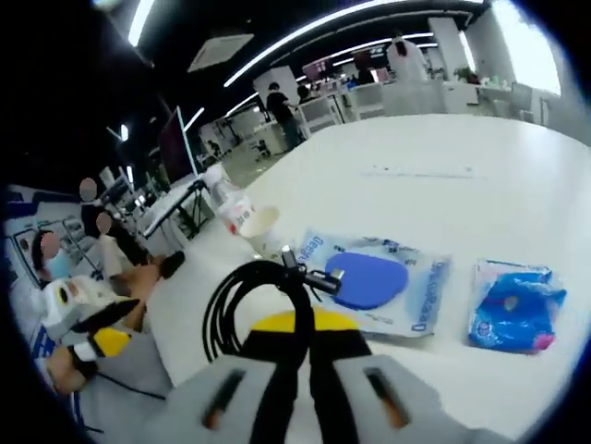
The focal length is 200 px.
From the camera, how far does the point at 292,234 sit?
36.8cm

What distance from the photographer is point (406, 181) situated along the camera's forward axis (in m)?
0.348

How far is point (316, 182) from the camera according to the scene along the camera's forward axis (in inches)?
19.74

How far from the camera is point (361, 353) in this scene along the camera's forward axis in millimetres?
66

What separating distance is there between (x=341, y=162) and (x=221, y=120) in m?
5.665

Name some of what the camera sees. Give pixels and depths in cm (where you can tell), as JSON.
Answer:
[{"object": "coiled black cable", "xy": [250, 301]}, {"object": "crinkled blue packet", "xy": [507, 304]}, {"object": "white table", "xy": [443, 184], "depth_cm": 29.4}, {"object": "flat blue-and-white wipes pack", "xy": [374, 287], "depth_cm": 20.2}]

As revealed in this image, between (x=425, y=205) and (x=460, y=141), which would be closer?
(x=425, y=205)

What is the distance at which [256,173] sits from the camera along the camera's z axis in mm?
3778

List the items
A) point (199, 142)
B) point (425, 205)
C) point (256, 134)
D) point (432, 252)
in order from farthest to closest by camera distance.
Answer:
point (199, 142) > point (256, 134) > point (425, 205) > point (432, 252)

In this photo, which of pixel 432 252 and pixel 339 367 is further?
pixel 432 252

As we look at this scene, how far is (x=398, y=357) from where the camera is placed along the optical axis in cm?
14.0

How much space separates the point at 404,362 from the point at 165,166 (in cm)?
96.6

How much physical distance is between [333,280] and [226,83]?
5657 millimetres

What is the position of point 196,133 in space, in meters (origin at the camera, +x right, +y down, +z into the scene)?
(-3.191, -2.707, 4.663)

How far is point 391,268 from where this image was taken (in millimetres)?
210

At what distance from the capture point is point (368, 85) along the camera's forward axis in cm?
186.3

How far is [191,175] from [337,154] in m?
0.486

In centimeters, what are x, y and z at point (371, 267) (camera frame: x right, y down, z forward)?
(8.4, 5.3, 22.5)
